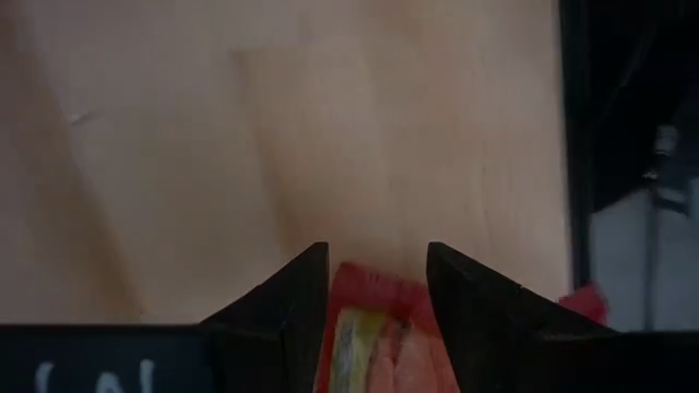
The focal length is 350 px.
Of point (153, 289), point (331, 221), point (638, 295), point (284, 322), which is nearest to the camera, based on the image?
point (284, 322)

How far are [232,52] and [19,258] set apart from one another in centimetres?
8.3

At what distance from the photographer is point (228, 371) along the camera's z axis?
3.6cm

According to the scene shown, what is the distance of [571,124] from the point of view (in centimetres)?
18.2

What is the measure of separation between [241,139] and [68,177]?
4.9cm

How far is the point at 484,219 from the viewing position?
0.169 metres

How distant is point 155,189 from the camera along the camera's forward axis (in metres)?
0.107

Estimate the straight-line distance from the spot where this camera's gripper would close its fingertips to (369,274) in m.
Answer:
0.034

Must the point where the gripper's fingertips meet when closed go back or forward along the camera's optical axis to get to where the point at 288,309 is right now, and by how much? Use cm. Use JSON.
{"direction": "back", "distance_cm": 4.5}

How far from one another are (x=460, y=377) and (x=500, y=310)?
0.029m

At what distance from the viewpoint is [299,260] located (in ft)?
0.294

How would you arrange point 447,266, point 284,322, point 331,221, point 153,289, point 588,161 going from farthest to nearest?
1. point 588,161
2. point 331,221
3. point 153,289
4. point 447,266
5. point 284,322

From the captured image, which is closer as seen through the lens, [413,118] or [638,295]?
[413,118]

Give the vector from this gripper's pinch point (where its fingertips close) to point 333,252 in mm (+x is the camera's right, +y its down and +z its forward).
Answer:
(-17, 1, 27)

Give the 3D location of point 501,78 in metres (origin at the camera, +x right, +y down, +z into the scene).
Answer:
(0.069, -0.056, 0.161)

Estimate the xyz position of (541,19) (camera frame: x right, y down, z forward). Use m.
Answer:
(0.090, -0.086, 0.167)

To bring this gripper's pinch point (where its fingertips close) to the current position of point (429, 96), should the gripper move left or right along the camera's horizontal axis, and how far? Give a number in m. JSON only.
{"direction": "right", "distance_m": 0.022}

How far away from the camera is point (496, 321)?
6.7cm

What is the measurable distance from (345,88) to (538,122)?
0.350ft

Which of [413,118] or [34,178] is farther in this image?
[413,118]

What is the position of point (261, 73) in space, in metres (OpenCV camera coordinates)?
(-0.030, -0.042, 0.116)

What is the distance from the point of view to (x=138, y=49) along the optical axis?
10.0 centimetres

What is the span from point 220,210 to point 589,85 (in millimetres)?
185

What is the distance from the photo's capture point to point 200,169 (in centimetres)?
11.2

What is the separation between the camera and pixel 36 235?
9.6cm

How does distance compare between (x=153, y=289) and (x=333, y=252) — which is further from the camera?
(x=333, y=252)

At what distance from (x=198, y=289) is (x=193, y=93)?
63 millimetres
